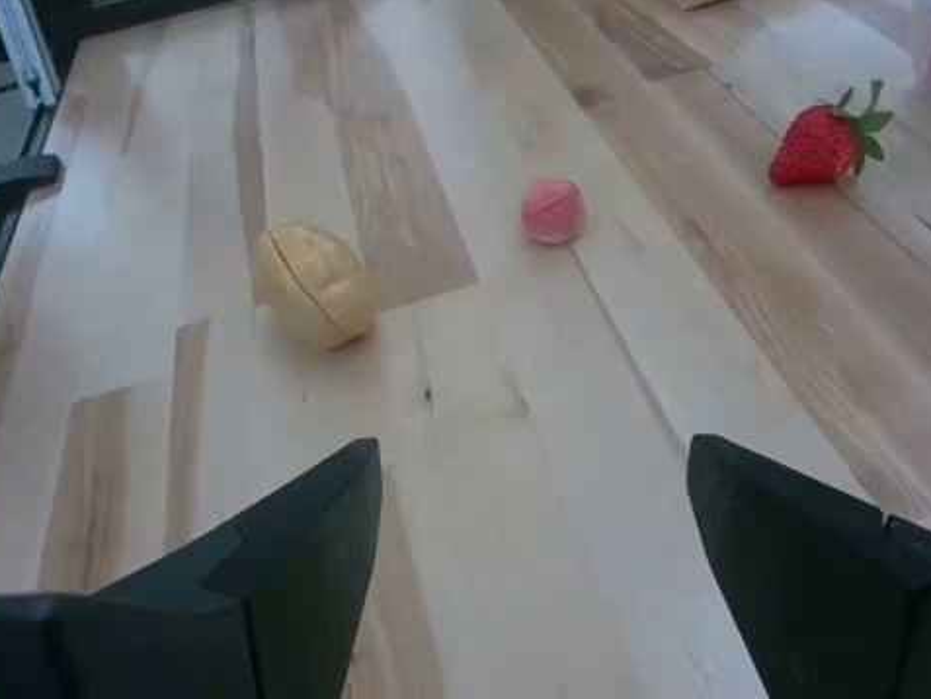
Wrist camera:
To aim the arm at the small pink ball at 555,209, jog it 23 mm to the right and 17 mm up.
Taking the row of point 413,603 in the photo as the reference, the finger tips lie above it.
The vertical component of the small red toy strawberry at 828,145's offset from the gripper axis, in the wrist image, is 44 mm up.
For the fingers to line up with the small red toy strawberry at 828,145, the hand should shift 139 mm to the right.
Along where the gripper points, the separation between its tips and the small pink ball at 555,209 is 180 mm.
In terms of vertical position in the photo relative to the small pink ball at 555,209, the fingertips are further down.
